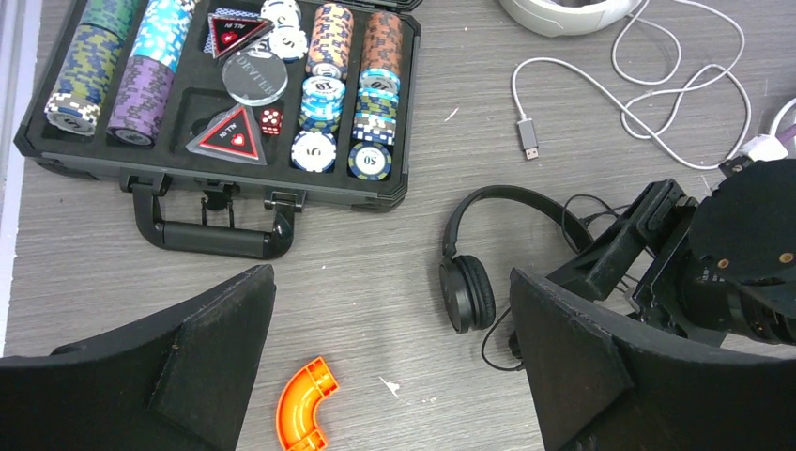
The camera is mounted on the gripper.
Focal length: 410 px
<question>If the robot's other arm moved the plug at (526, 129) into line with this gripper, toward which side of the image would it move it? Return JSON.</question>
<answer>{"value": "left"}</answer>
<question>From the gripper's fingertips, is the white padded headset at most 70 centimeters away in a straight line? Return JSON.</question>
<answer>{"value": true}</answer>
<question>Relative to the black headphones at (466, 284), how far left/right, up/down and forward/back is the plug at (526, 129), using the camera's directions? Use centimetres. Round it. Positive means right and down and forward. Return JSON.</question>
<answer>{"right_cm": 9, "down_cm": -16, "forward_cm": 12}</answer>
